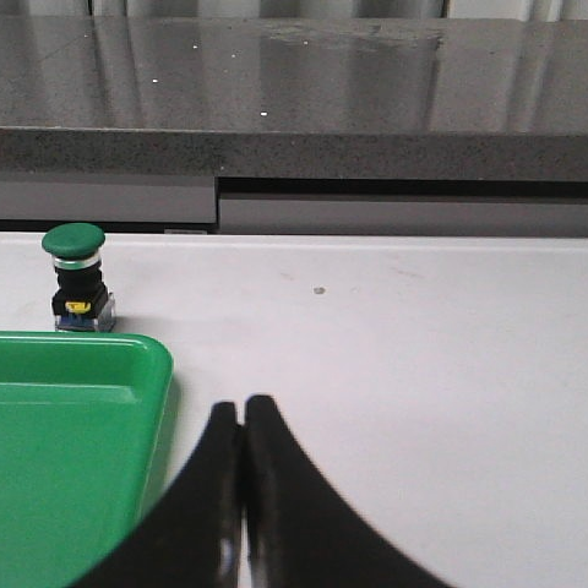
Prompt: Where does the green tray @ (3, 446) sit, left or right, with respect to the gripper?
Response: It's left for the green tray @ (3, 446).

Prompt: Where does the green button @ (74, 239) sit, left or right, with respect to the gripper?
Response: It's left for the green button @ (74, 239).

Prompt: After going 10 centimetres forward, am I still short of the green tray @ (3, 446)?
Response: yes

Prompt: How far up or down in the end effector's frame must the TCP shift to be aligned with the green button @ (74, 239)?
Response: Move 3.7 centimetres down.

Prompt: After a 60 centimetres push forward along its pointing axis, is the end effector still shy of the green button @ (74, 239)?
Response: no

